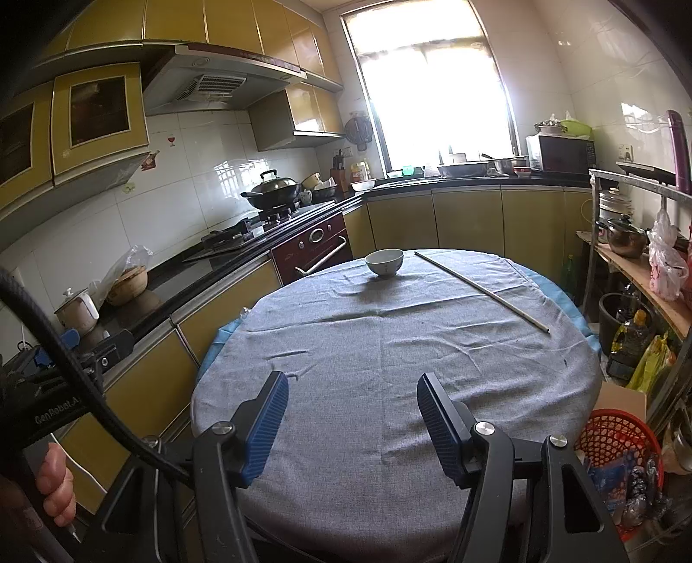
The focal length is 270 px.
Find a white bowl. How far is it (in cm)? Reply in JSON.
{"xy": [388, 260], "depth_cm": 71.2}
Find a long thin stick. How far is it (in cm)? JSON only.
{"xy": [524, 315], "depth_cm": 44.7}
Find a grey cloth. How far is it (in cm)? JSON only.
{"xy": [354, 483], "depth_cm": 26.6}
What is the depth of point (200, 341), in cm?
62.3
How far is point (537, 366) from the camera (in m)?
0.34
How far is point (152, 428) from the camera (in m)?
0.47
